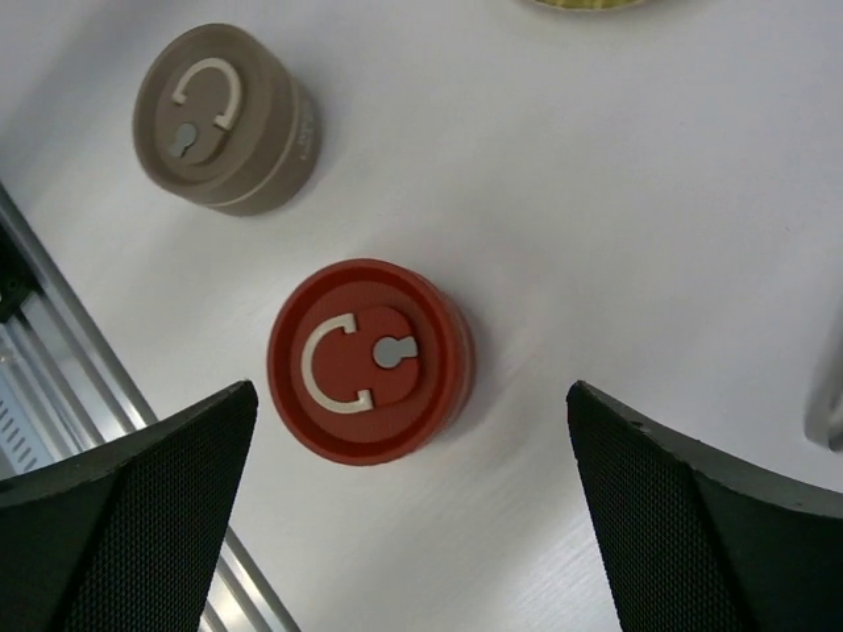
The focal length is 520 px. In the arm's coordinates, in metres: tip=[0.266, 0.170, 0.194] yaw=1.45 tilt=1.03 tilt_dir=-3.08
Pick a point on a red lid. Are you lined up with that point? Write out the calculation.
Red lid: at (370, 362)
Spot straight below the gripper: (494, 388)
Error right in the picture ≈ -0.060 m
Error up in the picture ≈ 0.014 m
Picture right, in the arm's axes = (cos(yaw), sin(yaw)) = (cos(1.45), sin(1.45)) = (0.121, 0.993)
Picture up, in the arm's axes = (-sin(yaw), cos(yaw)) = (-0.993, 0.121)
Move = error right × picture right + error up × picture up = -0.060 × (0.121, 0.993) + 0.014 × (-0.993, 0.121) = (-0.021, -0.058) m
Target = tip + move = (0.266, 0.170) + (-0.021, -0.058) = (0.245, 0.112) m
Length of the move = √((-0.021)² + (-0.058)²) = 0.062 m
Lined up (within 0.02 m)? 0.062 ≥ 0.02, so no
